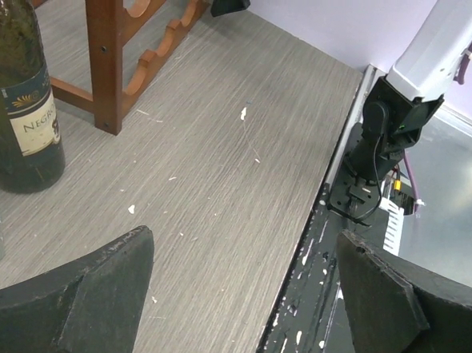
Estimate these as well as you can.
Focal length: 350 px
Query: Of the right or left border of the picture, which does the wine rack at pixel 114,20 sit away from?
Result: Right.
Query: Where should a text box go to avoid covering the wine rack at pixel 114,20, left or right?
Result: Right.
